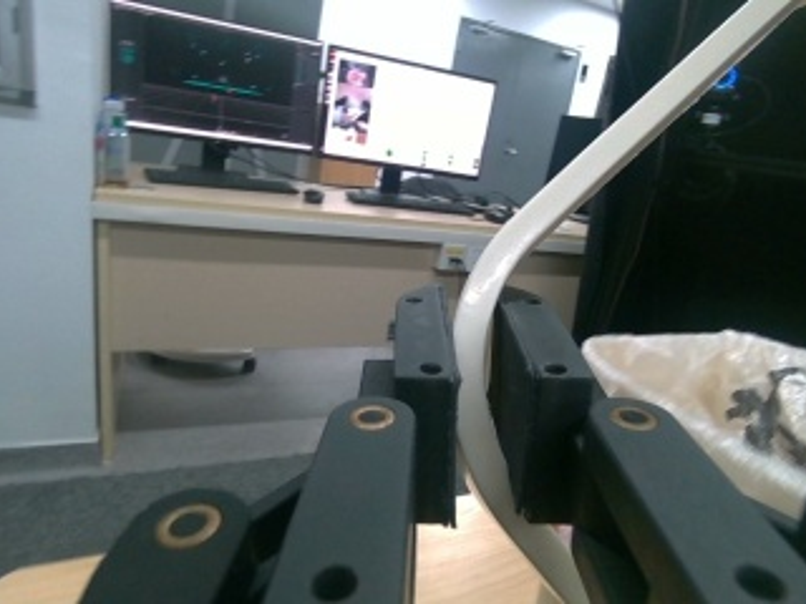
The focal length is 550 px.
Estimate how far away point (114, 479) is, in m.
1.403
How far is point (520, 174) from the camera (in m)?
5.240
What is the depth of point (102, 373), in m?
1.397
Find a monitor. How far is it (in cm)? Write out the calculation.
Location: (409, 109)
Edges: (326, 112), (484, 144)
Apparent span = √((484 − 326)² + (144 − 112)²) = 161 px
Physical span ≈ 57.5 cm
Distance from the camera = focal length × physical span ÷ apparent span = 550 × 57.5 ÷ 161 = 196.4 cm
